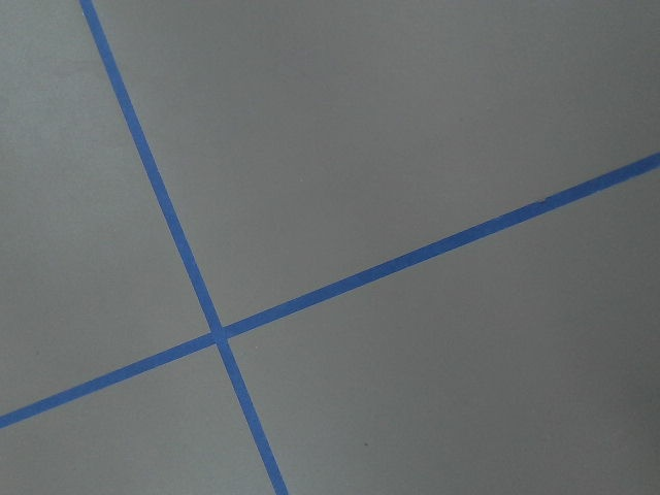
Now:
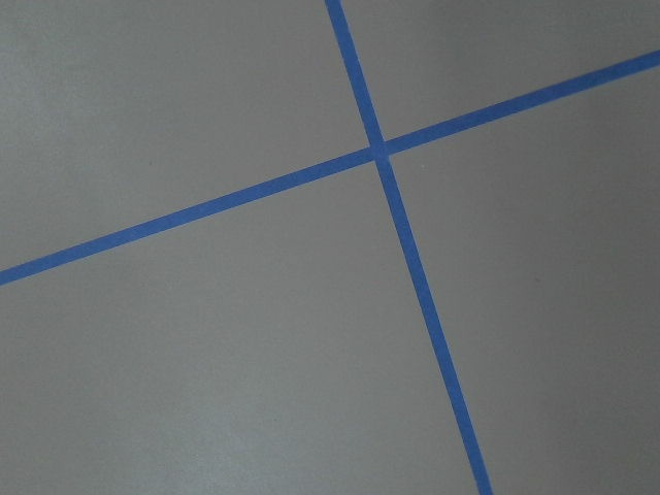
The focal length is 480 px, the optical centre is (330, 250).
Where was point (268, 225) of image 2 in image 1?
[133, 402]
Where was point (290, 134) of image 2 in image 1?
[145, 324]
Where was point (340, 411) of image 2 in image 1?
out of view
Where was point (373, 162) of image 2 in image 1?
[215, 345]
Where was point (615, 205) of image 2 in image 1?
[429, 376]
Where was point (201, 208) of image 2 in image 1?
[78, 389]
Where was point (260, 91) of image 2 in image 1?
[118, 290]
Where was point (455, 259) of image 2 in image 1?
[293, 428]
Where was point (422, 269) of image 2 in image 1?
[265, 438]
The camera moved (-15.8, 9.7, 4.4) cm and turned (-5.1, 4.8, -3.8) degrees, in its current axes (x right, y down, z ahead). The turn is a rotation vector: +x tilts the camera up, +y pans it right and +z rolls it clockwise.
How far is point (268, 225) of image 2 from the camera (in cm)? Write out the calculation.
In image 1: (133, 402)
Lens distortion: small
Without the rotation = (133, 402) rotated by (5.1, -4.8, 3.8) degrees = (81, 346)
Disparity in x = 81 - 268 = -187 px
Pixels from centre = 81 - 330 = -249 px
Depth = (focal length * move right - pixels from centre * move ahead) / disparity = (480 * (-15.8) - (-249) * 4.4) / (-187) = (-7584 - (-1095.6)) / (-187) = -6488.4 / (-187) = 34.7 cm
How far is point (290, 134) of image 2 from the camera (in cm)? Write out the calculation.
In image 1: (145, 324)
Lens distortion: small
Without the rotation = (145, 324) rotated by (5.1, -4.8, 3.8) degrees = (96, 269)
Disparity in x = 96 - 290 = -194 px
Pixels from centre = 96 - 330 = -234 px
Depth = (focal length * move right - pixels from centre * move ahead) / disparity = (480 * (-15.8) - (-234) * 4.4) / (-194) = (-7584 - (-1029.6)) / (-194) = -6554.4 / (-194) = 33.8 cm
